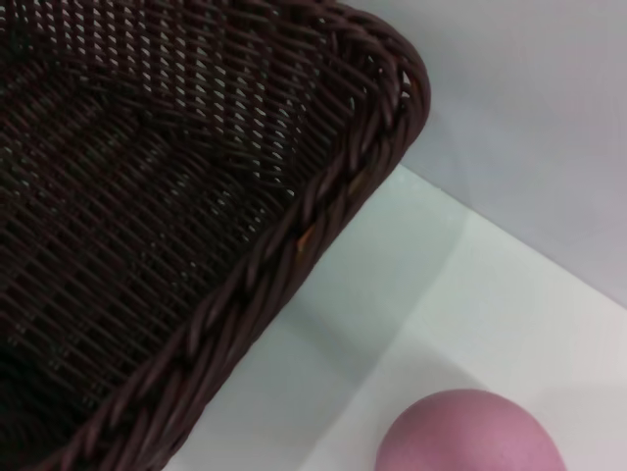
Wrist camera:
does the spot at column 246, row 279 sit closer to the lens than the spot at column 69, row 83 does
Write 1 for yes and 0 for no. 1
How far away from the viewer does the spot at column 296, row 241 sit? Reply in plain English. From the look of it, the spot at column 296, row 241 is 0.159 m from the camera.
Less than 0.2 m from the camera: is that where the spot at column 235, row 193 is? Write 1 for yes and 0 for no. 0
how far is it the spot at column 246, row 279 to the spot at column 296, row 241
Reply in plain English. The direct distance between the spot at column 246, row 279 and the spot at column 296, row 241 works out to 0.017 m.
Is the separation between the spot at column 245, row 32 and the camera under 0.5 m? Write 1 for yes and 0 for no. 1
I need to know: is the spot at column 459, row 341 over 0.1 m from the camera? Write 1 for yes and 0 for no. 1
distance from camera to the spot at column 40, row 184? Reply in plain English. Seen from the camera, the spot at column 40, row 184 lies at a depth of 0.280 m.
